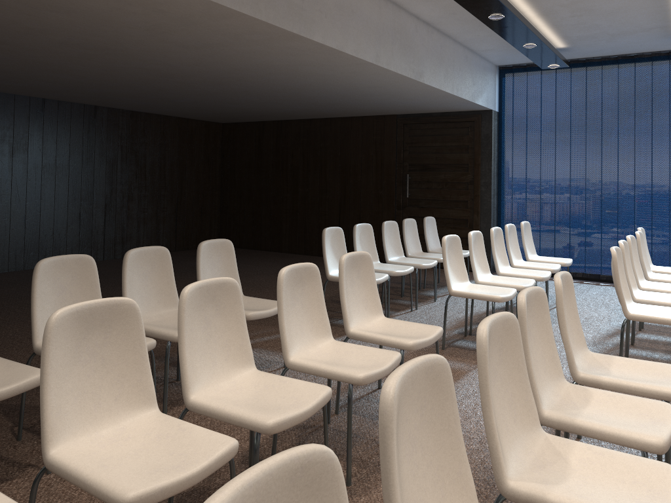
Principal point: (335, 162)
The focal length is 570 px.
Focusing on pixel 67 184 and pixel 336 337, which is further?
pixel 67 184

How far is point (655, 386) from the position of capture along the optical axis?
249cm

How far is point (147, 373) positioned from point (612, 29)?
21.0ft

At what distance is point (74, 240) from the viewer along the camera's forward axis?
8760 mm

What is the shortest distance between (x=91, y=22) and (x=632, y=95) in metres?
6.89

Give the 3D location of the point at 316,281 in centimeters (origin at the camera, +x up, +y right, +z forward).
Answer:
(-65, -10, 312)

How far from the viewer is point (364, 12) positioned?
17.4 feet

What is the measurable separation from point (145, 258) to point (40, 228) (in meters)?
5.61

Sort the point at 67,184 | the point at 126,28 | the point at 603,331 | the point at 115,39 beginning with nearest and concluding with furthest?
the point at 126,28 < the point at 115,39 < the point at 603,331 < the point at 67,184

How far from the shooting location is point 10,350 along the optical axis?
4380 mm

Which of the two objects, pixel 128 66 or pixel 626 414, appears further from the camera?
pixel 128 66

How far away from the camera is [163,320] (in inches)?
140

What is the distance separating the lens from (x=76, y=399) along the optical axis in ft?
6.33

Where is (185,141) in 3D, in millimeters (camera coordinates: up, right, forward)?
(391, -2793, 10664)

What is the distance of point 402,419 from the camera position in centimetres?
133

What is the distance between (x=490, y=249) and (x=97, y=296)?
6458 mm

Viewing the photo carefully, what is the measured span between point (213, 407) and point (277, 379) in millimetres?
375

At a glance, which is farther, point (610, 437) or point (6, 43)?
point (6, 43)

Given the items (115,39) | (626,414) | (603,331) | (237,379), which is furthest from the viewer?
(603,331)

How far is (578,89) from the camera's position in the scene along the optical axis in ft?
26.9

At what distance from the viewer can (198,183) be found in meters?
11.0

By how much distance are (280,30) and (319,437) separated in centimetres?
278

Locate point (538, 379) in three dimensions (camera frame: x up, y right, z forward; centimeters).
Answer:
(-89, 84, 236)
